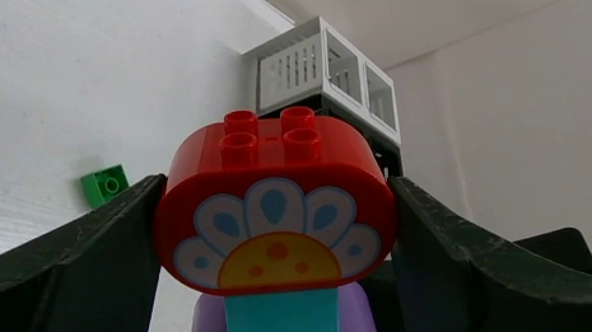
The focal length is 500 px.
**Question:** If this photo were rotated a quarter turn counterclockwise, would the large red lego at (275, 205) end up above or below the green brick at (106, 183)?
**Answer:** Above.

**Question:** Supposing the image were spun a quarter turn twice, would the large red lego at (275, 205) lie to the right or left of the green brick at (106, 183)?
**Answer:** Left.

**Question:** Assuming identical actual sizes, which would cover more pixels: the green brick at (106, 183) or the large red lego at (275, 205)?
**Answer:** The large red lego.

